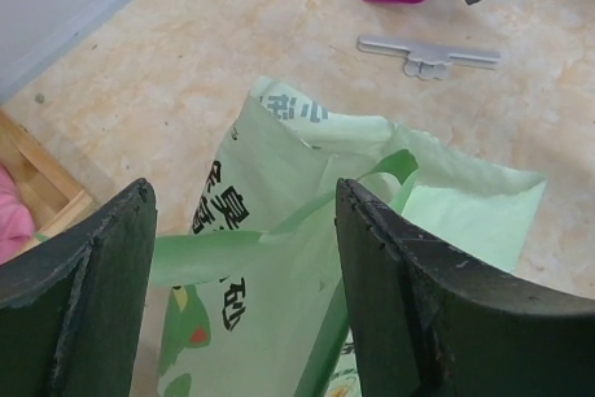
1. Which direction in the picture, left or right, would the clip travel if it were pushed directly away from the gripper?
Right
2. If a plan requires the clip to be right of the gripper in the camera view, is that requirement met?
Yes
